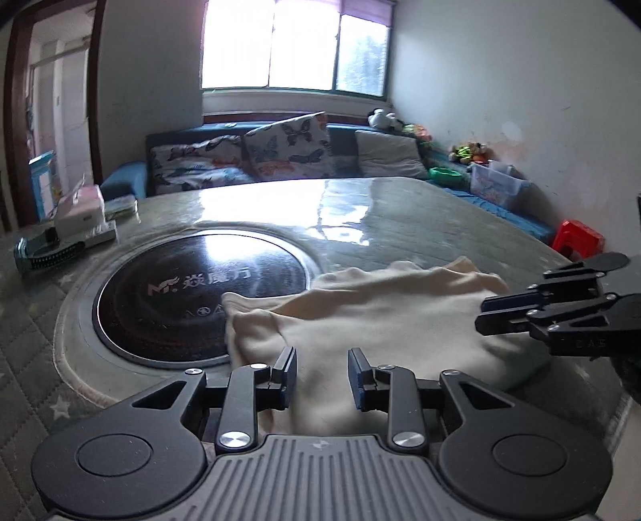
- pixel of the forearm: Not in view.
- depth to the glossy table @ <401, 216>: 0.485 meters.
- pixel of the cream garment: <384, 316>
